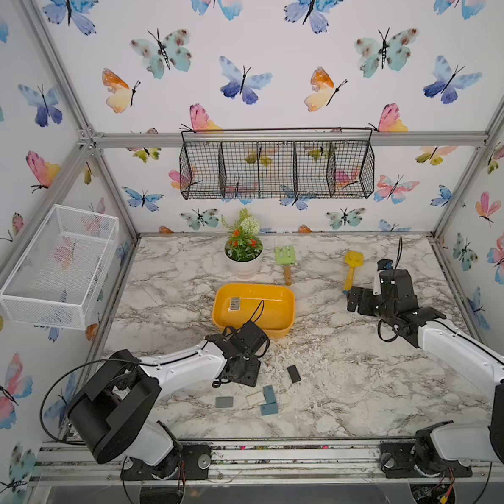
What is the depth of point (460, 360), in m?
0.527
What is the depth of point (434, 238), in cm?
125.9
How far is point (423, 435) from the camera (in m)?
0.674
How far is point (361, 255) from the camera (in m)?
1.172
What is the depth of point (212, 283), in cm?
109.2
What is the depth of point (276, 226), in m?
1.261
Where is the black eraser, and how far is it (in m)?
(292, 369), 0.893 m
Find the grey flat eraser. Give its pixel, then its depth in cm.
(219, 401), 84.3 cm
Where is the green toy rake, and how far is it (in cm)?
(287, 257), 116.5 cm
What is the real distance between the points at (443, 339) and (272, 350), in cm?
49.0
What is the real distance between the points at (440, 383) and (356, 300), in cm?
34.5
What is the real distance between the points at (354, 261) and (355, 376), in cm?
39.8
